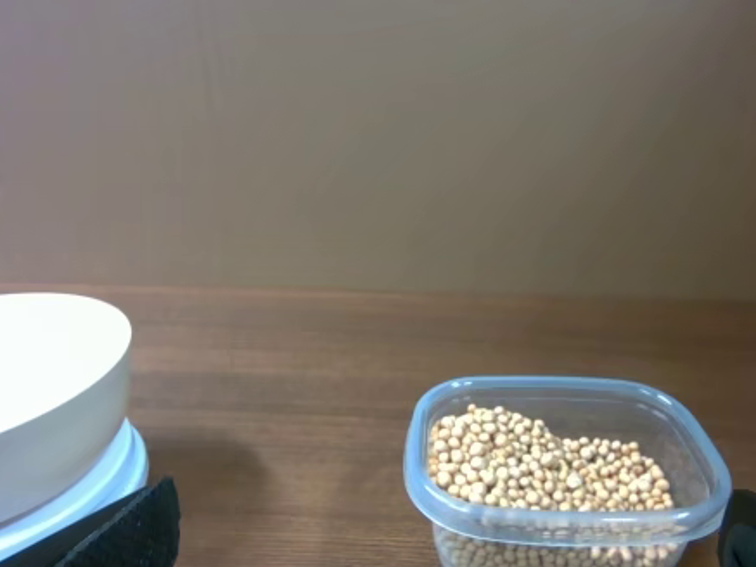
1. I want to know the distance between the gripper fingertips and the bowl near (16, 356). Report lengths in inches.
15.0
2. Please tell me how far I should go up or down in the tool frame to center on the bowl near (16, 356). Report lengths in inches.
4.1 down
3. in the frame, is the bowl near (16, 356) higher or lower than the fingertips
higher
